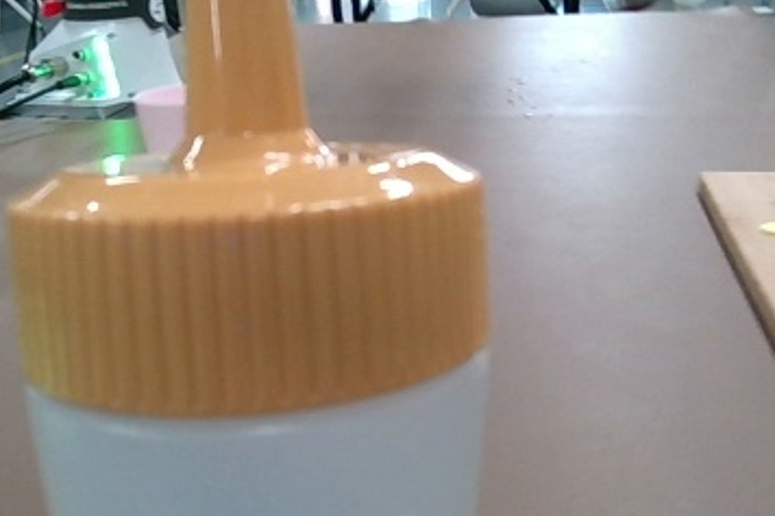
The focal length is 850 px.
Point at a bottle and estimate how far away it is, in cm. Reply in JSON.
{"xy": [253, 310], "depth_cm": 8.1}
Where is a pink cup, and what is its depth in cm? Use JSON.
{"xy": [162, 103], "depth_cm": 56.1}
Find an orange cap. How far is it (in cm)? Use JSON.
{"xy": [273, 271], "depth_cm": 8.2}
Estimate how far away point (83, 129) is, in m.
1.01
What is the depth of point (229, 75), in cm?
9.4
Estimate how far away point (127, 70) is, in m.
1.09
